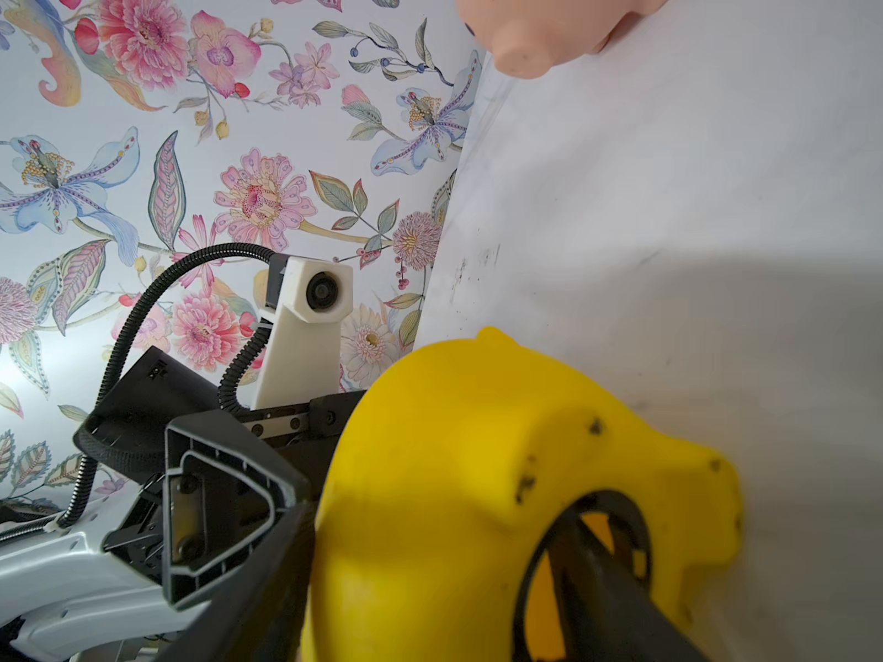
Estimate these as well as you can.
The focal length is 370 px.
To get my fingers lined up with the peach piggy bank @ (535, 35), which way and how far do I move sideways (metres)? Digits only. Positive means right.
0.047
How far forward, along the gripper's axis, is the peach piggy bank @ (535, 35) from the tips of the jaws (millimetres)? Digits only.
145
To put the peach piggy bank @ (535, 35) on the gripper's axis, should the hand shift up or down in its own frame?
up
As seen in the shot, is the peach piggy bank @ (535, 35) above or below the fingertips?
above
